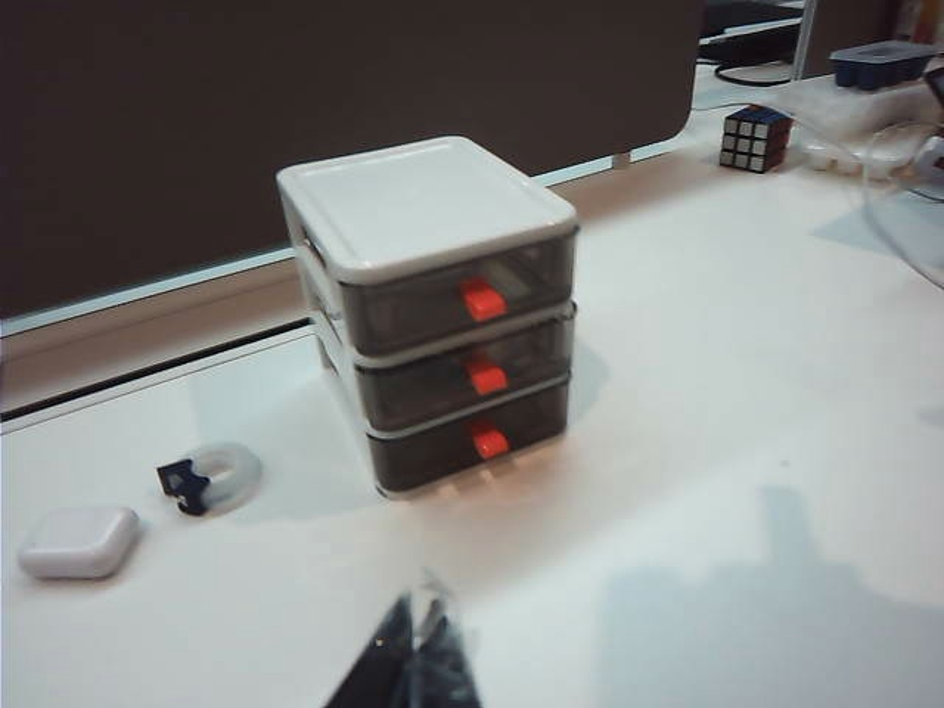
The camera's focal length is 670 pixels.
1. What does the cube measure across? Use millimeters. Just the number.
76
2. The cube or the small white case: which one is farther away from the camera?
cube
